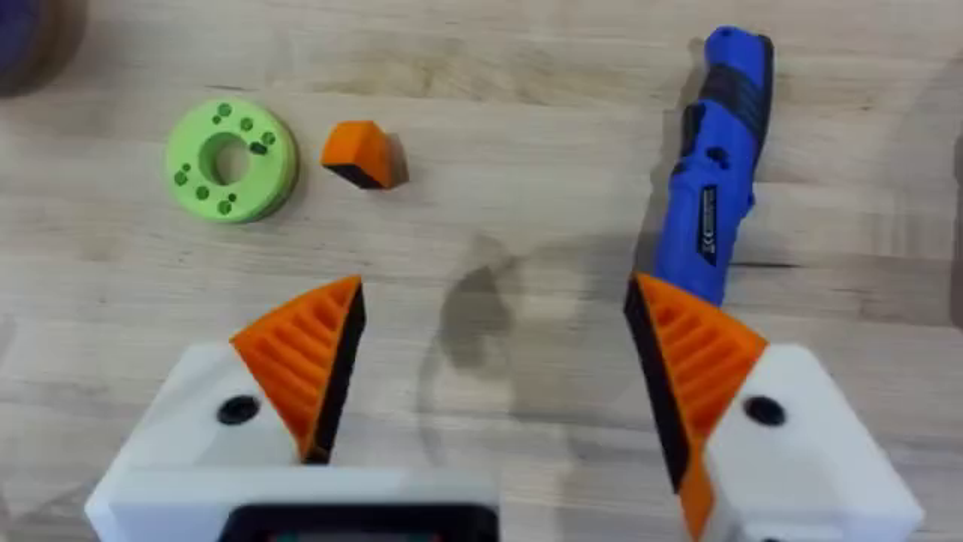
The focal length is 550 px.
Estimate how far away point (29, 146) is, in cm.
41.8
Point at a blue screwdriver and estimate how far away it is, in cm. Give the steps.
Pixel: (721, 167)
Opposite edges: (680, 155), (755, 173)
Size in pixels = sqrt((755 - 680)**2 + (173 - 155)**2) = 77 px
True size ~ 4.7 cm
Distance = focal length * true size / size in pixels = 550 * 4.7 / 77 = 33.6 cm
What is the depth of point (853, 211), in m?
0.383
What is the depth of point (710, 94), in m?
0.360
